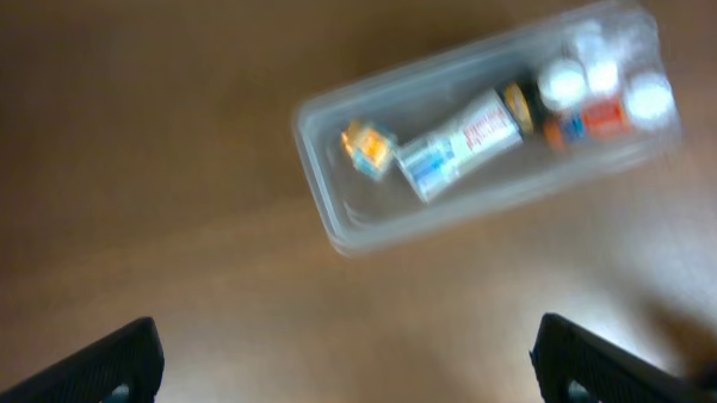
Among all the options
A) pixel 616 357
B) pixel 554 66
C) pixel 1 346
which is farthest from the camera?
pixel 1 346

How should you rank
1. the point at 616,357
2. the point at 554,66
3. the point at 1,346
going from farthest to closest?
the point at 1,346 → the point at 554,66 → the point at 616,357

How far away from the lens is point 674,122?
439mm

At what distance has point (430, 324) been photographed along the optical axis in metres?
0.43

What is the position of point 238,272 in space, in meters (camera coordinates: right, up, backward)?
(-0.135, -0.079, -0.430)

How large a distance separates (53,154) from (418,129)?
0.42 meters

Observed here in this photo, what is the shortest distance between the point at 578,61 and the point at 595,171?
0.494 ft

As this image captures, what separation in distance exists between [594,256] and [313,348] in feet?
1.08

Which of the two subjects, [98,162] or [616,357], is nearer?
[616,357]

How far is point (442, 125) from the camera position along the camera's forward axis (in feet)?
1.42

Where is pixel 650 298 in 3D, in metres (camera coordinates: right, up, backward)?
(0.325, -0.108, -0.432)

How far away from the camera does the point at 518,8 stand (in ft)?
1.46

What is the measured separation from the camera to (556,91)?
0.34m

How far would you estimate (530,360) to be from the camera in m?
0.43

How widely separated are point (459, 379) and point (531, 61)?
34.0cm

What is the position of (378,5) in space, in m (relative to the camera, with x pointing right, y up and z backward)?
(0.023, 0.226, -0.444)

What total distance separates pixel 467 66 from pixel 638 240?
0.929 ft

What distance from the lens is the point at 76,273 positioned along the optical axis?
428mm

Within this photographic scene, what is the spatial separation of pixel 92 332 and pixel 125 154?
203 mm

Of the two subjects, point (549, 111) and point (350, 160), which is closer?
point (549, 111)

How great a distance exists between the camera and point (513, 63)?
1.227ft

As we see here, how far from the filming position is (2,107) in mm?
438

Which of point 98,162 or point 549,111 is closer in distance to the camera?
point 549,111
